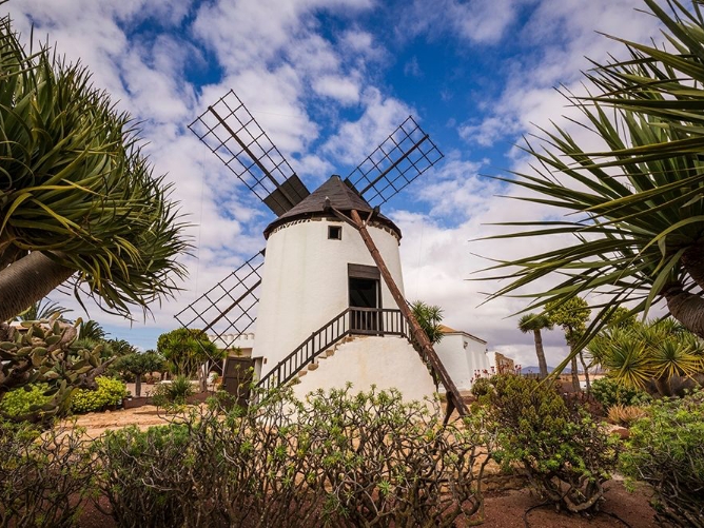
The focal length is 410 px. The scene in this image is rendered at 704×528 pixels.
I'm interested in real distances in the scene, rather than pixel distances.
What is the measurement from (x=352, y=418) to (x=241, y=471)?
2.96 ft

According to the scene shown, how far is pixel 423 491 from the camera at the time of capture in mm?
3224

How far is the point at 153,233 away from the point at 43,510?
306 cm

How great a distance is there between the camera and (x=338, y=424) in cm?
307

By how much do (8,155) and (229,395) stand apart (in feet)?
7.74

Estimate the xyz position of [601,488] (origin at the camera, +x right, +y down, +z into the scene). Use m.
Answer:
(2.72, 2.45, 4.57)

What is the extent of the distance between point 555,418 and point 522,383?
3.24ft

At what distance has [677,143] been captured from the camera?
1.84 meters

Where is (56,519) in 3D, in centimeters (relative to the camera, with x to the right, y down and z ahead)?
(-242, 209, 323)

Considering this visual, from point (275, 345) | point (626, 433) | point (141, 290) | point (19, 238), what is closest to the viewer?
point (19, 238)

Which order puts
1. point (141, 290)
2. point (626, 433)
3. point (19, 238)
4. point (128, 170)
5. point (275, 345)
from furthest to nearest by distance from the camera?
point (275, 345) → point (626, 433) → point (141, 290) → point (128, 170) → point (19, 238)

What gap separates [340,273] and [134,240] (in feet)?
27.1

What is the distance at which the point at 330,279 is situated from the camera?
12.5 m

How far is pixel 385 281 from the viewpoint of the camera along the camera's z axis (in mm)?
12162

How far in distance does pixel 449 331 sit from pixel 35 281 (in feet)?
80.1

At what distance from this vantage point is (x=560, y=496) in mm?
4626

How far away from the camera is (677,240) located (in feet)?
8.93

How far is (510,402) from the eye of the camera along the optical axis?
5366 mm

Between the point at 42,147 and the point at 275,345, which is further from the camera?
the point at 275,345

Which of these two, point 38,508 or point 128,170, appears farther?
point 128,170

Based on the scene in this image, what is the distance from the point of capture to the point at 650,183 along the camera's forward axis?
10.1 feet

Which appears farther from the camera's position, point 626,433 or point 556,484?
point 626,433

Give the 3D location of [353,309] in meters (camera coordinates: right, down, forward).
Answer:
(0.03, 1.28, 11.46)
